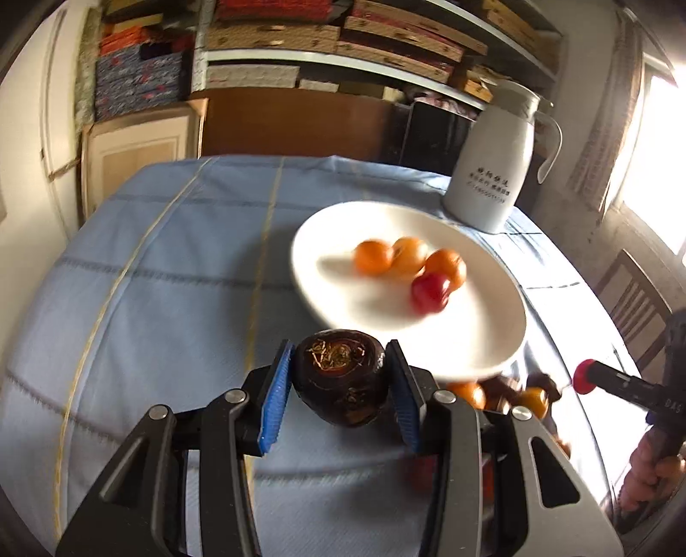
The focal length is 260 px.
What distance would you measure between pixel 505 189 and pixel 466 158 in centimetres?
9.0

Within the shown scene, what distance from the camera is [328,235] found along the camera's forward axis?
28.8 centimetres

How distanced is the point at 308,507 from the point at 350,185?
47.2 cm

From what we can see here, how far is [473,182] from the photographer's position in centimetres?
40.5

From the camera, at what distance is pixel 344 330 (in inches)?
4.70

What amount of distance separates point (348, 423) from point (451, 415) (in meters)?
0.047

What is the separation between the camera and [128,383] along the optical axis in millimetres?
141

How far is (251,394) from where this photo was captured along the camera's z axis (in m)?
0.080

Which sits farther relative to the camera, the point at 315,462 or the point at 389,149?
the point at 389,149

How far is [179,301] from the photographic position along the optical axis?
0.207 m

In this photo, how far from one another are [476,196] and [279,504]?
0.503 meters

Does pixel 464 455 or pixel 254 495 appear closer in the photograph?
pixel 464 455

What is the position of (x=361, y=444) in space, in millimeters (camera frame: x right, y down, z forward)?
(15, 109, 153)

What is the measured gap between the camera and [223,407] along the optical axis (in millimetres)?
70

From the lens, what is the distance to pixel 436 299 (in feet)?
0.721

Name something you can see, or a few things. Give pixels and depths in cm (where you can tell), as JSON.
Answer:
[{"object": "pale blue tablecloth", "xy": [172, 274], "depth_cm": 22.9}, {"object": "dark brown water chestnut", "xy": [340, 377]}, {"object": "white jug", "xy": [492, 171], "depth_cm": 37.2}, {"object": "plain white plate", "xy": [485, 338], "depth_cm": 22.9}]

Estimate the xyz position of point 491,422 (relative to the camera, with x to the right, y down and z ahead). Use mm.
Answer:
(52, 48, 70)

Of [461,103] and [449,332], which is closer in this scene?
[449,332]
